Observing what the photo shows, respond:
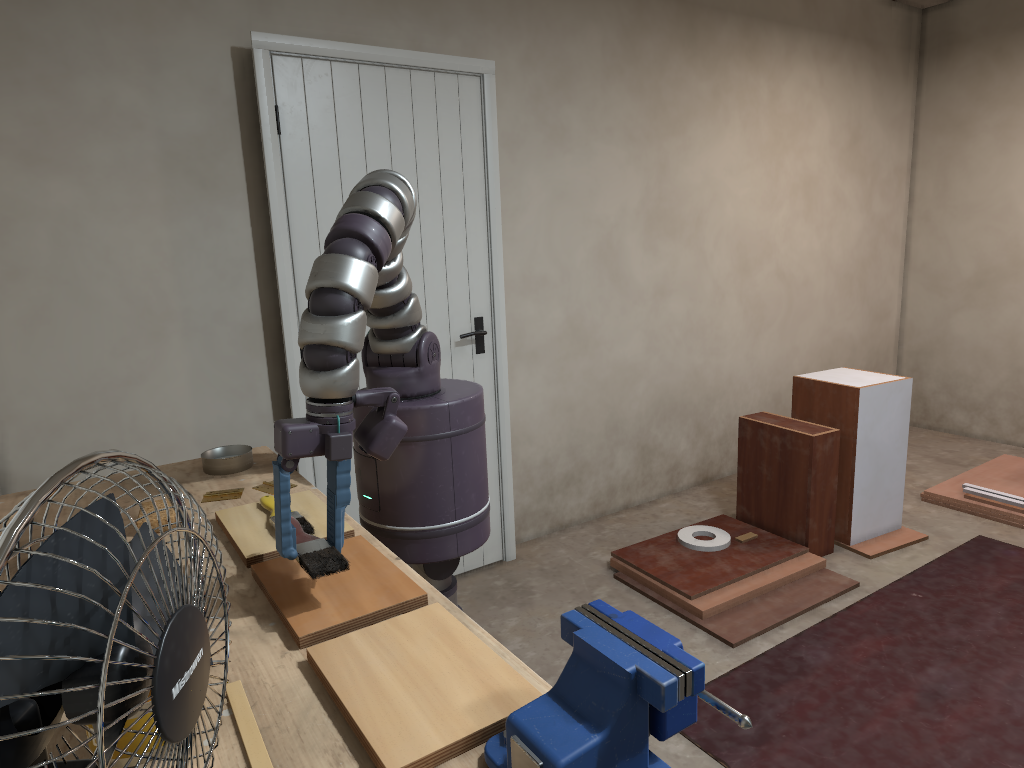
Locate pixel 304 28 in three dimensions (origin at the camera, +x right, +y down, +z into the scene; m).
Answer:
(-0.708, -1.213, 2.363)

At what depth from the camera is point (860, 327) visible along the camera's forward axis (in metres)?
4.512

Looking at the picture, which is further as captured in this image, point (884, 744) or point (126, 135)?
point (126, 135)

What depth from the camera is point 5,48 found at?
1.937 m

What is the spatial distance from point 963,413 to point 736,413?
1763 mm

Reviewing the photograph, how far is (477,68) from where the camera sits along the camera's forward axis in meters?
2.609

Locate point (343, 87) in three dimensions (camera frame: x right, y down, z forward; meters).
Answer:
(-0.574, -1.011, 2.360)

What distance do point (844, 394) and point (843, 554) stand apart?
0.687m

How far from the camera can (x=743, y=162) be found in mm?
3668

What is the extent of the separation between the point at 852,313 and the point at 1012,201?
3.494 feet

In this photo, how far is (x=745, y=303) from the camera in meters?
3.844

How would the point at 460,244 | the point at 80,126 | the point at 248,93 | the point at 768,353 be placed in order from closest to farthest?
the point at 80,126
the point at 248,93
the point at 460,244
the point at 768,353

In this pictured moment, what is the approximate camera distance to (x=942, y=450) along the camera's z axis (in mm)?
4269

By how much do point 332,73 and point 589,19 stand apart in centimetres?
126.9

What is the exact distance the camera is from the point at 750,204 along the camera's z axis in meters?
3.747

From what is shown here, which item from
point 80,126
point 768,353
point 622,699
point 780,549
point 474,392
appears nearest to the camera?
point 622,699

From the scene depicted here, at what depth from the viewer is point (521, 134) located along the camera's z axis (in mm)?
2895

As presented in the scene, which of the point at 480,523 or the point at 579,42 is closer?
the point at 480,523

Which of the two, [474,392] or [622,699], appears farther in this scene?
[474,392]

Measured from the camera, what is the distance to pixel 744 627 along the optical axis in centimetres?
242.0

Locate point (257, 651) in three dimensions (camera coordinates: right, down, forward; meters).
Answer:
(-0.321, 0.337, 0.872)

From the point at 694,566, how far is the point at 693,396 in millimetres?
1189

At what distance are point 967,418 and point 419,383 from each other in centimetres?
440.7
